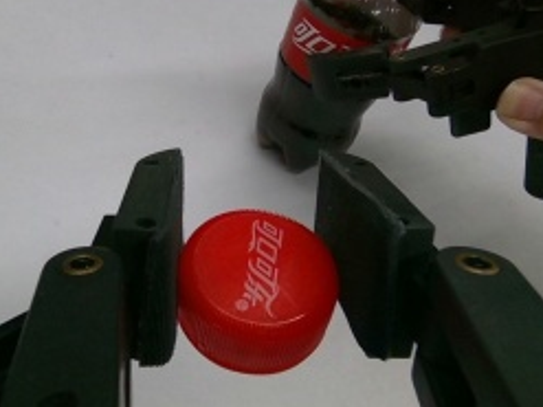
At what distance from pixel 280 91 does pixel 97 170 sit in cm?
11.3

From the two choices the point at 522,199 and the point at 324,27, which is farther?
the point at 522,199

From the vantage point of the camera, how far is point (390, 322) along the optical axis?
0.278 ft

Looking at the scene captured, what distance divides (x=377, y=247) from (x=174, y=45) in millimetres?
298

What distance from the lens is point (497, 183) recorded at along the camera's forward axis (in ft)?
1.255

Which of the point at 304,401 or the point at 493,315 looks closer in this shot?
the point at 493,315

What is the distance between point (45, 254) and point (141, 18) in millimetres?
204

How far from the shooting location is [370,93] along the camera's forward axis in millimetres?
208

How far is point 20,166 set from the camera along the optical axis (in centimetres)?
24.2

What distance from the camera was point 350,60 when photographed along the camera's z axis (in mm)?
207

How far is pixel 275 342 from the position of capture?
85 mm

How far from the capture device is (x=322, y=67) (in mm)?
213

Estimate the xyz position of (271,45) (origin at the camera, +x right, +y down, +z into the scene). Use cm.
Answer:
(-0.1, -12.7, 38.2)

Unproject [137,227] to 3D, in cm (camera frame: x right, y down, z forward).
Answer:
(-2.2, 0.4, 7.8)

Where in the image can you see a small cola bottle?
(335, 45)

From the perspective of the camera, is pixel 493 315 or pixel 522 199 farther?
pixel 522 199

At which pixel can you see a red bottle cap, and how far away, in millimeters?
(258, 291), 87 millimeters

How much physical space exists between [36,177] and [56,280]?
0.201 m

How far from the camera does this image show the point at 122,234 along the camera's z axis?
3.05 inches
